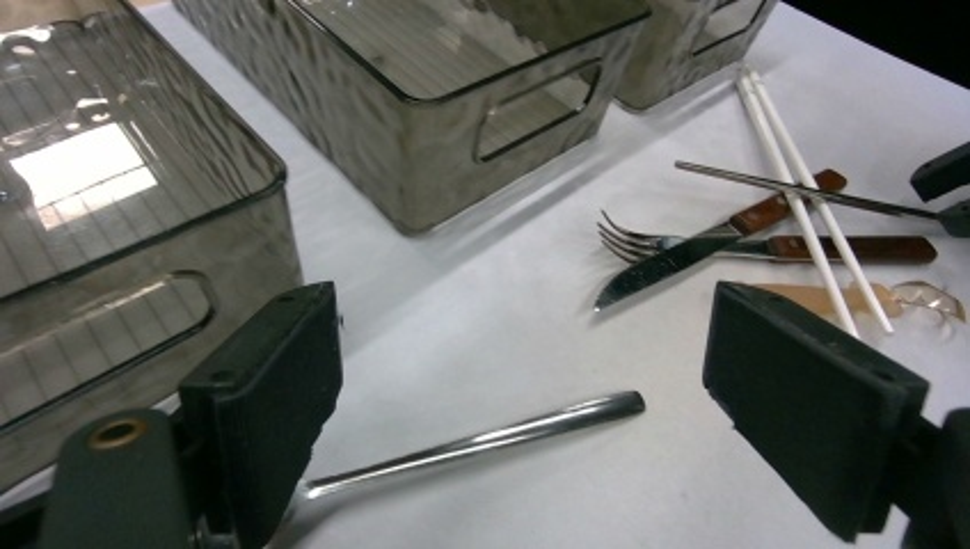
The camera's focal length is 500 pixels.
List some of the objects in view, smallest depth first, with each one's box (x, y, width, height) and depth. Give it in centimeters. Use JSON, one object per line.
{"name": "clear gray plastic bin", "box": [174, 0, 476, 233], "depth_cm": 17.9}
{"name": "thin metal utensil", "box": [297, 391, 348, 110], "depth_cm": 20.0}
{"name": "clear gray plastic bin", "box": [0, 0, 302, 492], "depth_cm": 21.9}
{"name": "thin metal utensil", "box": [675, 160, 295, 78], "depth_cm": 26.5}
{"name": "knife with wooden handle", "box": [595, 169, 251, 142], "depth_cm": 27.4}
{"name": "clear gray plastic bin", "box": [618, 0, 160, 110], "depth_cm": 29.5}
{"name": "white chopstick", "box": [741, 66, 154, 268], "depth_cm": 30.5}
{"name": "white chopstick", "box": [737, 71, 121, 268], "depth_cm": 35.3}

